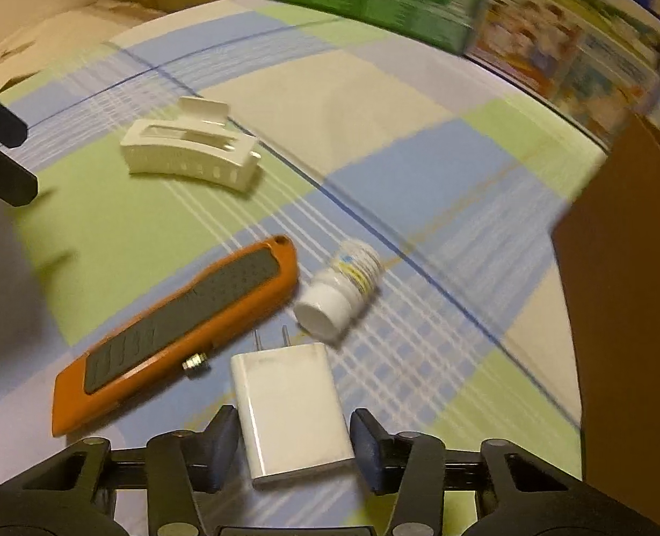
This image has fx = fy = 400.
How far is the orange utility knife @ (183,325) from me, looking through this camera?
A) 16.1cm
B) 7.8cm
A
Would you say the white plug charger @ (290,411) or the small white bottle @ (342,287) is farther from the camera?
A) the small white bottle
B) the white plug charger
A
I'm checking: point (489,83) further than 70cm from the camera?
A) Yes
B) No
B
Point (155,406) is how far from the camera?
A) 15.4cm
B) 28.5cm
A
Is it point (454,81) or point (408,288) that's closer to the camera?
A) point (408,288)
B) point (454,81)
A
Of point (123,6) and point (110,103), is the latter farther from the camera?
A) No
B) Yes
A
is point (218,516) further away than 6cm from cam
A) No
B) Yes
B
